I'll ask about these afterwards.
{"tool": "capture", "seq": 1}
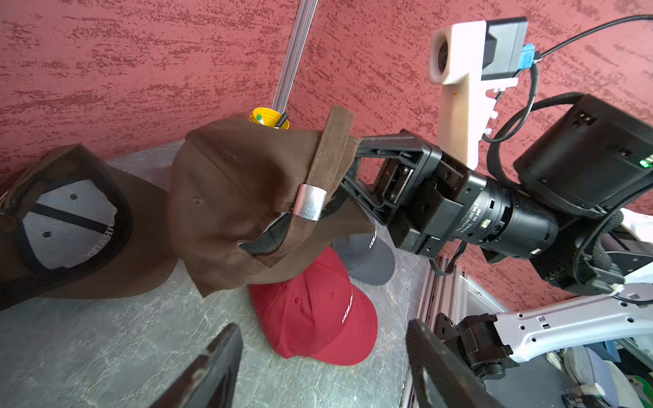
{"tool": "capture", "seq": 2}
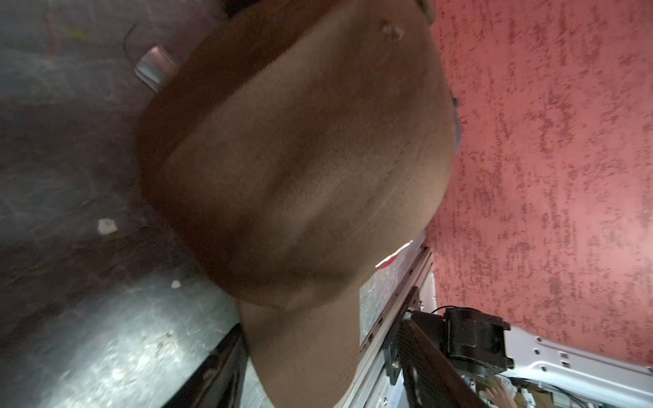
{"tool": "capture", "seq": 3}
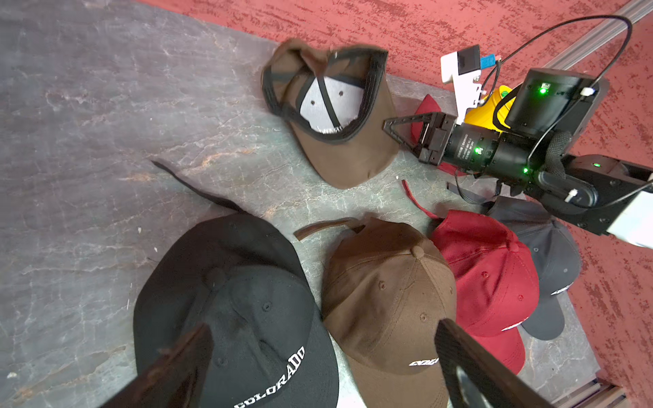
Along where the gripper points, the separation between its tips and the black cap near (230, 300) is 7 cm.
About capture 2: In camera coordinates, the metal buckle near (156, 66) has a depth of 13 cm.
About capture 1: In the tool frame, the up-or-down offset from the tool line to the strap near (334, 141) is 5 cm up.
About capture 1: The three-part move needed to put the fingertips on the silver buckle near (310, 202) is 1 cm to the left, 2 cm up and 7 cm forward.
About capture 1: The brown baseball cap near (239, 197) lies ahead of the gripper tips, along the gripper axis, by 9 cm.
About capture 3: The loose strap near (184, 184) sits 29 cm from the gripper's fingertips.
